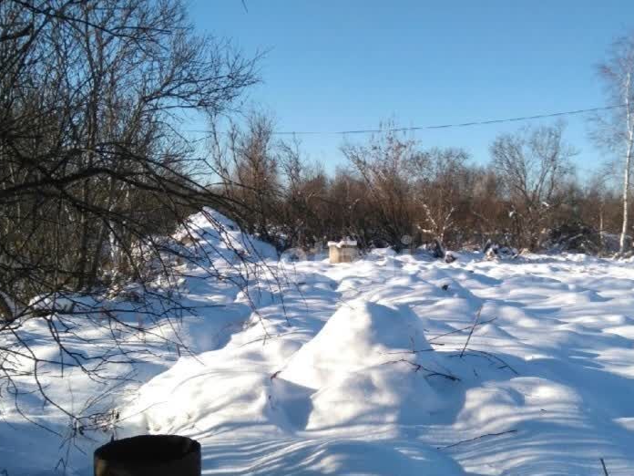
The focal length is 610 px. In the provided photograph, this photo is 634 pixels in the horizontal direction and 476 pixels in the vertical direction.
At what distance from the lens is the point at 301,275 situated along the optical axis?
391 inches

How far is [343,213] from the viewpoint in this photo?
1477 centimetres

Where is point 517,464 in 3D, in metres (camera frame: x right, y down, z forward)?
(0.99, 1.12, 2.98)

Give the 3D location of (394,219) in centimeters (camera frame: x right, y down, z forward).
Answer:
(206, -49, 1601)

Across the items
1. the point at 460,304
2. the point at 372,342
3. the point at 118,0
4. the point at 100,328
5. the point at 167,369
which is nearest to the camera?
the point at 118,0

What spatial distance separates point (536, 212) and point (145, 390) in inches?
561

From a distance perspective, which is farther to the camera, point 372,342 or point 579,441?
point 372,342

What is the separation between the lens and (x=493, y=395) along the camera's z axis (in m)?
3.62

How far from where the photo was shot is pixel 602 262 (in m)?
13.9

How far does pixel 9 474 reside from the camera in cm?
298

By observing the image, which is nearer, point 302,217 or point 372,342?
point 302,217

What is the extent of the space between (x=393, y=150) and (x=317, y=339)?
529 inches

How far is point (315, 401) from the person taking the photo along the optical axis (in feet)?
11.8

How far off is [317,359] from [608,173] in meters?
18.3

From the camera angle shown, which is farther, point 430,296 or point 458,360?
point 430,296

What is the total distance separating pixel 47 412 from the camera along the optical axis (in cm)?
396

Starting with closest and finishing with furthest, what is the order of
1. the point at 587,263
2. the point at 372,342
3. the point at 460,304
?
the point at 372,342 < the point at 460,304 < the point at 587,263

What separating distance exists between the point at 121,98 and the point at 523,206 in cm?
1270

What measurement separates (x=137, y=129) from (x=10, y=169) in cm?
396

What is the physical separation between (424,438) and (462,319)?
10.8 feet

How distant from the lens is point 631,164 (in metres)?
18.2

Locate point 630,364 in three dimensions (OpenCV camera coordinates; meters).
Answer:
(2.58, 1.04, 4.90)

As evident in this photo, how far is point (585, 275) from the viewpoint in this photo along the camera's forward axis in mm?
10573
